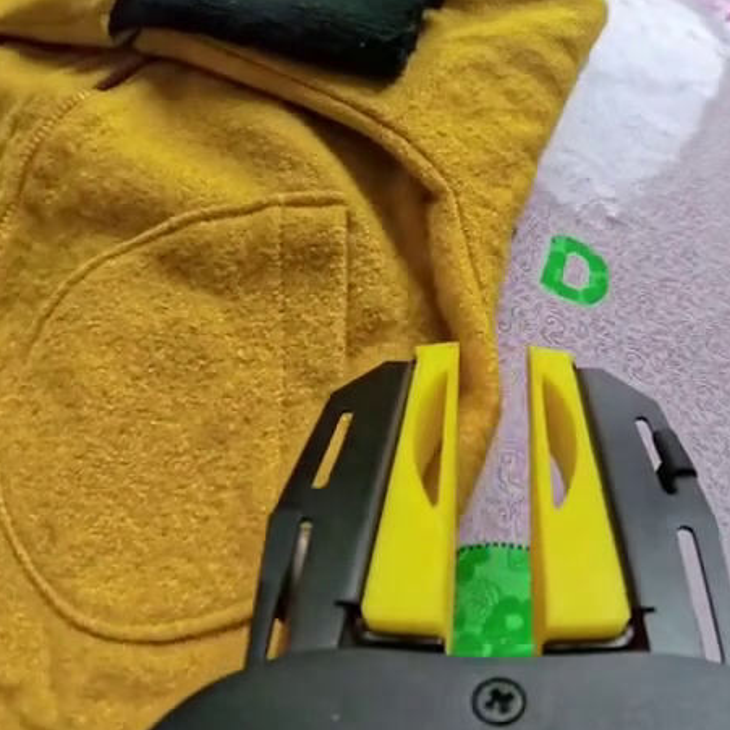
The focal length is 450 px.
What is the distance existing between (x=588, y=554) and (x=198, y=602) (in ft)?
0.642

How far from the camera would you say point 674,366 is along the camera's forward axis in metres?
0.224

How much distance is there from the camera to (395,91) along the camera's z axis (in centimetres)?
24.3

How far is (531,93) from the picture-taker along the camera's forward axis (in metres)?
0.239

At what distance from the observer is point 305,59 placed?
0.263 metres

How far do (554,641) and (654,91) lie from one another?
1.367 ft

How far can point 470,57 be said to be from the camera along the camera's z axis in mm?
246

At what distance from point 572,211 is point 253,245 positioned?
192mm

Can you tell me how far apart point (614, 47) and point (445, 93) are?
0.217 metres

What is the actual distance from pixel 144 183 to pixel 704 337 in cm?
35.6

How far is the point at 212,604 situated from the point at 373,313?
160mm

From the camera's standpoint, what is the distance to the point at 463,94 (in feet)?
0.786

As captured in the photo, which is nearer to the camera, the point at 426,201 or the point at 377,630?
the point at 377,630

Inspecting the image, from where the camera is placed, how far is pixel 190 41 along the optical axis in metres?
0.270

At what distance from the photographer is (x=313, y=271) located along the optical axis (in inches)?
9.06

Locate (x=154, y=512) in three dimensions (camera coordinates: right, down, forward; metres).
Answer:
(-0.105, 0.070, 0.209)

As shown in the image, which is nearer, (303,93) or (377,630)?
(377,630)

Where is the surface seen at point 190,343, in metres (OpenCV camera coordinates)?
(-0.090, -0.010, 0.228)

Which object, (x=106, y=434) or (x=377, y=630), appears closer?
(x=377, y=630)

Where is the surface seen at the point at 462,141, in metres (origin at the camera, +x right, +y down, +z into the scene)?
(0.049, -0.123, 0.227)

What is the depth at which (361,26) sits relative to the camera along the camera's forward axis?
0.250m
